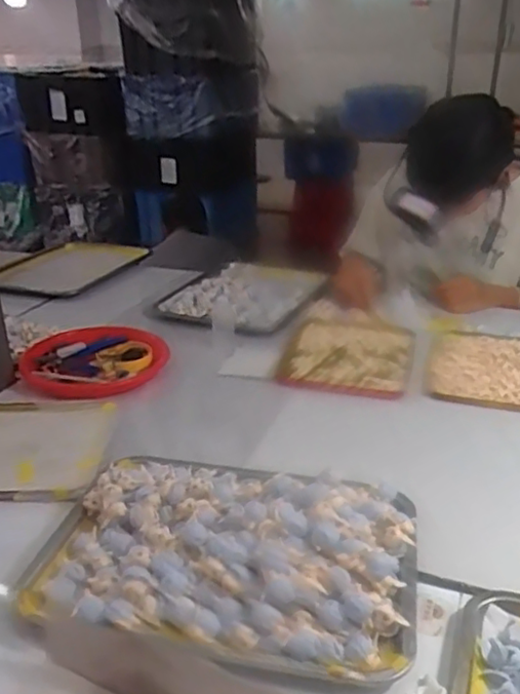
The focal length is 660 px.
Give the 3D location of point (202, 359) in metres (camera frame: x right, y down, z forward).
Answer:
(-0.091, 0.021, 1.042)

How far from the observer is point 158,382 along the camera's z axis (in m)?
0.980

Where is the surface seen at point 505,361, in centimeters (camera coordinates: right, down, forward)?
(38.6, 2.4, 102.4)

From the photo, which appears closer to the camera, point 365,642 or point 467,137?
point 365,642

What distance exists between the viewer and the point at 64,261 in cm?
140.6

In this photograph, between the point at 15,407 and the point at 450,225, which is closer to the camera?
the point at 15,407

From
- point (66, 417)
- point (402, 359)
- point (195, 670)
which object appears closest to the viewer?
point (195, 670)

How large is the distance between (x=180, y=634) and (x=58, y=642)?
0.326 ft

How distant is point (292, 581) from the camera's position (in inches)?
21.82

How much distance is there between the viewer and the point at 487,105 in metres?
1.116

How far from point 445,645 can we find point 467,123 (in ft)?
2.895

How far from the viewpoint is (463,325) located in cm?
118.3

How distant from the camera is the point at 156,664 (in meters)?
0.500

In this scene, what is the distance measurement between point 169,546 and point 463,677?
275 mm

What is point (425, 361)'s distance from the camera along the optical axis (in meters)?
1.031

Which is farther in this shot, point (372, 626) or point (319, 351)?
point (319, 351)

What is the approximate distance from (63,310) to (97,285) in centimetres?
9.1

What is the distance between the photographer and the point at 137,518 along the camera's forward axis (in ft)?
2.106

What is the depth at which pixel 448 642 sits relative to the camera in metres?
0.549

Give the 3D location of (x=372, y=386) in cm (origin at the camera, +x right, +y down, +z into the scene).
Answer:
(16.9, 6.0, 98.0)

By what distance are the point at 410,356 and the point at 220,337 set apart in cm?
32.0

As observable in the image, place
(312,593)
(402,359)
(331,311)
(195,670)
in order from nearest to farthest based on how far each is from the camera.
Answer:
(195,670) → (312,593) → (402,359) → (331,311)

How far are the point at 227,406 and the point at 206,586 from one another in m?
0.388
